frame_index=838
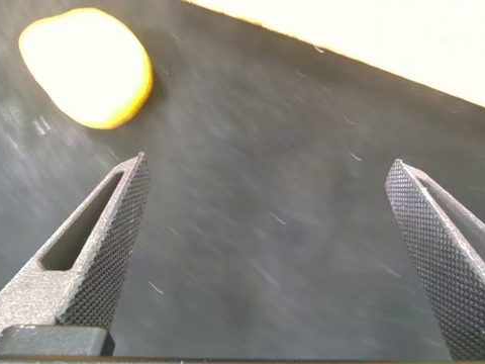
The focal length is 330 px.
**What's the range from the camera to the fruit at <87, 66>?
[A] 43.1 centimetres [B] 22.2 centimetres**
[B]

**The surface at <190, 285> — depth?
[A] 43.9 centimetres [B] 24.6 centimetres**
[B]

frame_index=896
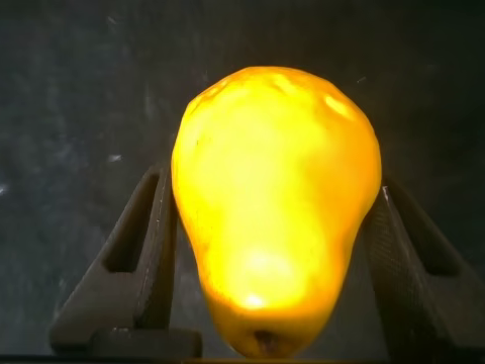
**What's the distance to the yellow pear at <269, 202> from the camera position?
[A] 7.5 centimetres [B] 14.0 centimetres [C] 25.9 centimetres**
[A]

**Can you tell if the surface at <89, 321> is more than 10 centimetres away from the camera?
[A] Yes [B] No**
[B]

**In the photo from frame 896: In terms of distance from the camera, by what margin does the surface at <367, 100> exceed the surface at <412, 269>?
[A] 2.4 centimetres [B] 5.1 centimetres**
[B]

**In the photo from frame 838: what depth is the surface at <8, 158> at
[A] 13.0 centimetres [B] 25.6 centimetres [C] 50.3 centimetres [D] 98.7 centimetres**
[B]

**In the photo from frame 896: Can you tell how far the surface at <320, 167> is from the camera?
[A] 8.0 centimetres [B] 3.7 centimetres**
[A]

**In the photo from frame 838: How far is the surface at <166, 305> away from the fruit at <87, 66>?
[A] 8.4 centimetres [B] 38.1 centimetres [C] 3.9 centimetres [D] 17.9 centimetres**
[D]

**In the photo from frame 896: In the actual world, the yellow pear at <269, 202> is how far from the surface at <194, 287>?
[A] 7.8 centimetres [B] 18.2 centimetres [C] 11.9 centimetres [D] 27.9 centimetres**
[C]

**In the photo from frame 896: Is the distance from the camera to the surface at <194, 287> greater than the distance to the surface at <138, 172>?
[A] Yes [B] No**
[A]

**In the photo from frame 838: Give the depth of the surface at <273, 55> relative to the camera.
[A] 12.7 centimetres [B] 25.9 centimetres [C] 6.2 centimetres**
[B]

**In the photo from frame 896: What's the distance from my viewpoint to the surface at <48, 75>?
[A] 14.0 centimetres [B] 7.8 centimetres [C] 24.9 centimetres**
[A]

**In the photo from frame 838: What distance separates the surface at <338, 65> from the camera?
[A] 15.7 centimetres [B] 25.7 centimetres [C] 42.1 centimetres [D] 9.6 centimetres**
[B]

